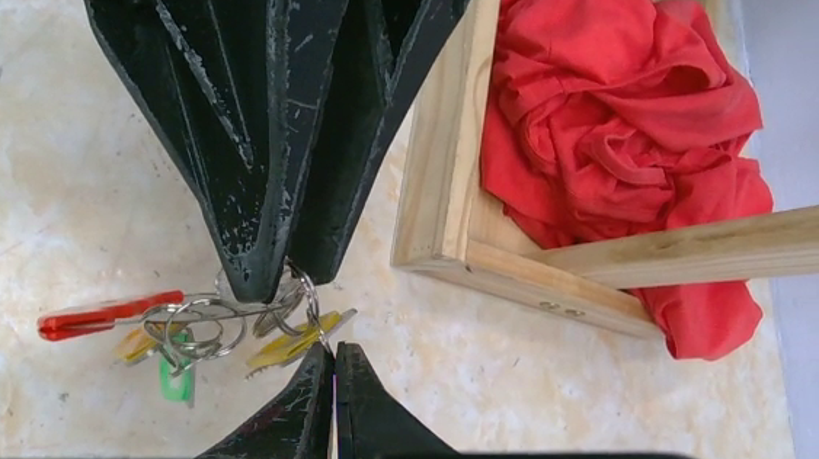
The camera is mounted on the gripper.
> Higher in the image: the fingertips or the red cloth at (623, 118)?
the red cloth at (623, 118)
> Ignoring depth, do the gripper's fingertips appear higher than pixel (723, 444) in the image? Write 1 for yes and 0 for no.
1
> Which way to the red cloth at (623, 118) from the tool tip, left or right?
right
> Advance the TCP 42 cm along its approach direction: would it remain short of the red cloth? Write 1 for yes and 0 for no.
0
